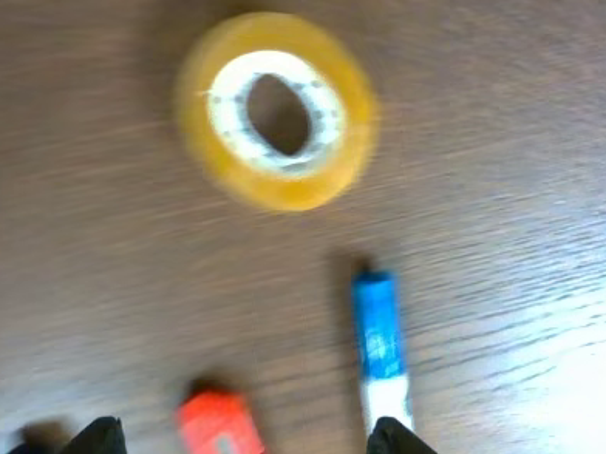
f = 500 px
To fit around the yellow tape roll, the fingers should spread 6.0 cm.
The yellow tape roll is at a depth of 14.0 cm.
